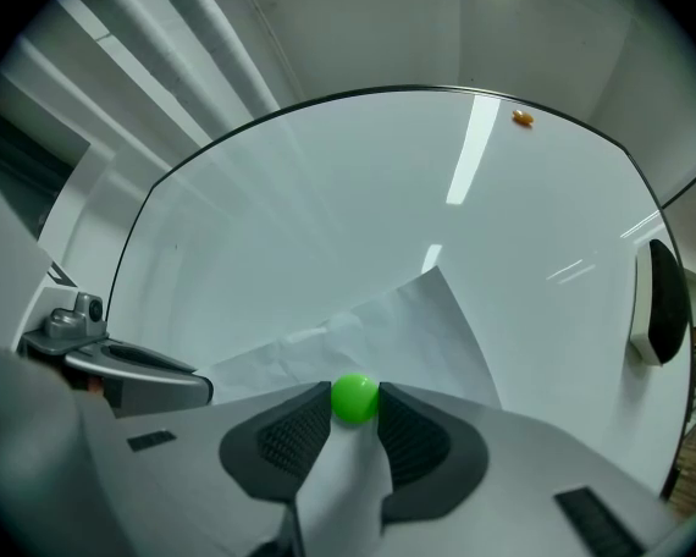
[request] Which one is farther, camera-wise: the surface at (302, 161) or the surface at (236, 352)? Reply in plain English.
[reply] In this photo, of the surface at (302, 161) and the surface at (236, 352), the more distant one is the surface at (302, 161).
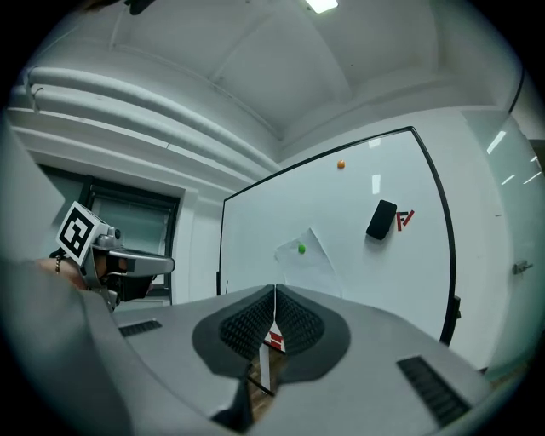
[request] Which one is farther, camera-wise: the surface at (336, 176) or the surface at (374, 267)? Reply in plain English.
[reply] In this photo, of the surface at (336, 176) and the surface at (374, 267), the more distant one is the surface at (336, 176).
